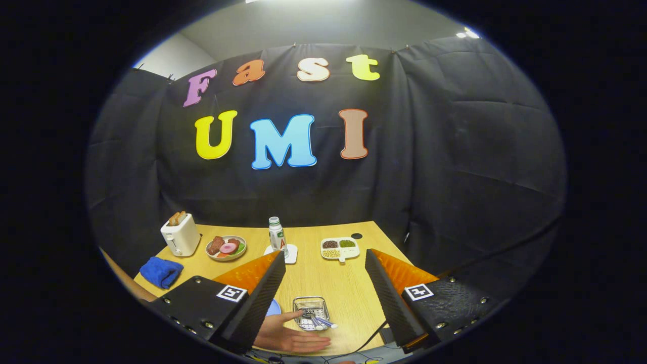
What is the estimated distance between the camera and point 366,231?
829mm

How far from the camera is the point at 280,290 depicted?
0.416 meters

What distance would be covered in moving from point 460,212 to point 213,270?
1106mm

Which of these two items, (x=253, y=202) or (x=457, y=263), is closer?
(x=457, y=263)

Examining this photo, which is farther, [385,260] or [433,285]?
[385,260]

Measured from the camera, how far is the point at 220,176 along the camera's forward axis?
806mm

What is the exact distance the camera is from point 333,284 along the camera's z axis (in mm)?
452

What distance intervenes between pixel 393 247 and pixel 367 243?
12.2 centimetres

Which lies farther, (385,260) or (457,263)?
(457,263)

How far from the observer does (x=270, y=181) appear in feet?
2.747

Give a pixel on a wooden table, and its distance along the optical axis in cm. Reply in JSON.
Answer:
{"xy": [349, 288], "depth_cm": 42.9}

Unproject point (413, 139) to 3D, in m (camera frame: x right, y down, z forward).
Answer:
(0.461, -0.300, 0.766)

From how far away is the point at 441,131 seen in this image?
24.06 inches

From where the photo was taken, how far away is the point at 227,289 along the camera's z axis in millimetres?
60

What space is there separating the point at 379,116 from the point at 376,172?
0.360 metres

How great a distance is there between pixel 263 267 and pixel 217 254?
2.296 feet

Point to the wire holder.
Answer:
[309,305]

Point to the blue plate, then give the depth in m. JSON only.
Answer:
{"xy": [274, 307], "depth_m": 0.322}

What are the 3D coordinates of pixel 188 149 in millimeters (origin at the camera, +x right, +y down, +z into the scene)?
(-877, -284, 739)

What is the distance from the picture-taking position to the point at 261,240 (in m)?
0.744
